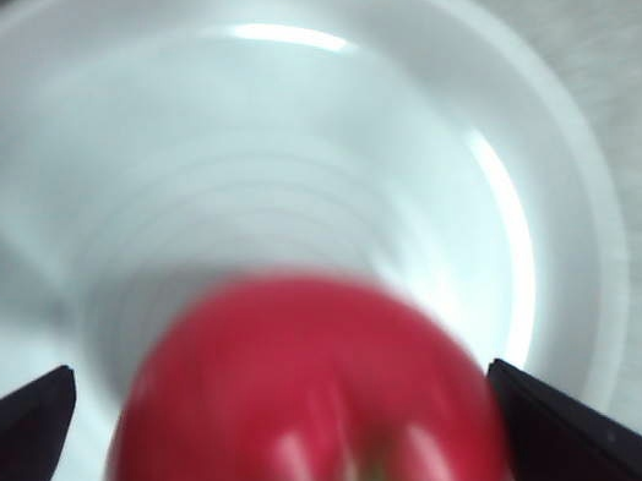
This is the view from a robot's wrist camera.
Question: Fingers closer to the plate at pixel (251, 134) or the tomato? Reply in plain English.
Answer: The tomato is closer.

